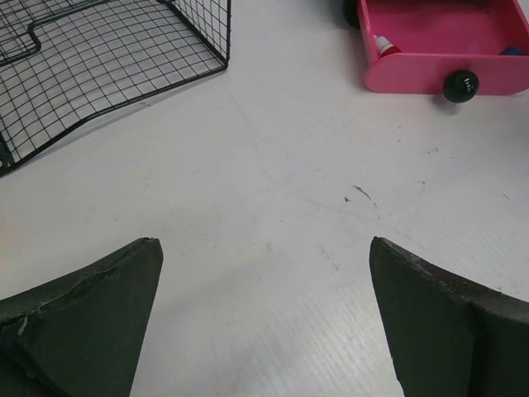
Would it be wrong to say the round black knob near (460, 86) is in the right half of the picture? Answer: no
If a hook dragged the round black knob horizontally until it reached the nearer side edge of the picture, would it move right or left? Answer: right
